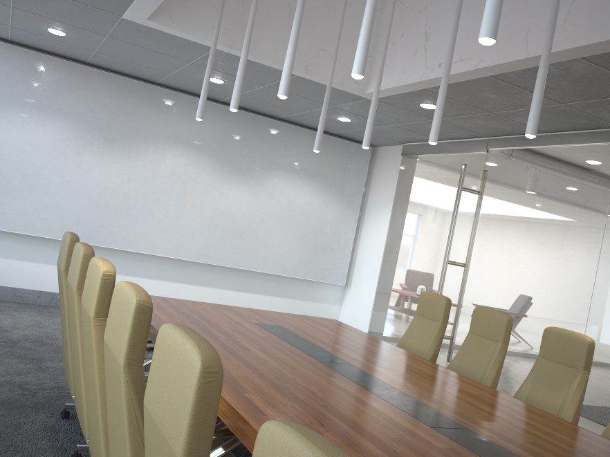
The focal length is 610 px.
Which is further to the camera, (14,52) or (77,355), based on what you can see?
(14,52)

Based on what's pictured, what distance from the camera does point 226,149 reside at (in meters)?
9.60

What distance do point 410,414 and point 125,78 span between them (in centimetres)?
712

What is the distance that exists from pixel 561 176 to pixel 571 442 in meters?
4.46

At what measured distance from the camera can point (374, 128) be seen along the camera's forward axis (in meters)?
9.32

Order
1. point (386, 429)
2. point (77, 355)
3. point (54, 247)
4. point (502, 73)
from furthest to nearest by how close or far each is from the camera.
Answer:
point (54, 247) → point (502, 73) → point (77, 355) → point (386, 429)

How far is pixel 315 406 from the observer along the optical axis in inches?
121

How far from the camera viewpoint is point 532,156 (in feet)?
25.0

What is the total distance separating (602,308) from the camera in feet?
21.0

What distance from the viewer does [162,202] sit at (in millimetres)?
9224

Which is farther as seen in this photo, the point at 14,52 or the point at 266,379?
the point at 14,52

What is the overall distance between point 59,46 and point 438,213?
569 cm

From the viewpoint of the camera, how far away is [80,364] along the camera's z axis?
3.62m

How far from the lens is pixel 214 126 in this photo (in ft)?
31.1

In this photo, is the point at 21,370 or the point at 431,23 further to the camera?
the point at 431,23

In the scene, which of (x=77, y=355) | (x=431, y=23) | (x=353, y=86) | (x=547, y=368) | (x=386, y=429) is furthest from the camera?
(x=353, y=86)

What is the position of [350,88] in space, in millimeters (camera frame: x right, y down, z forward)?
(527, -1626, 7122)

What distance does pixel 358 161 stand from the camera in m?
10.7

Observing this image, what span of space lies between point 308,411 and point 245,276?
7.23 metres

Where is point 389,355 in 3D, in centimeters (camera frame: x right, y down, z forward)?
(69, 103, 502)

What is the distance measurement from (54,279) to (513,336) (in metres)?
6.31

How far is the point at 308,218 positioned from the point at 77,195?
3684mm

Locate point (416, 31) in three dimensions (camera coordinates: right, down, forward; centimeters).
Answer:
(118, -209, 648)
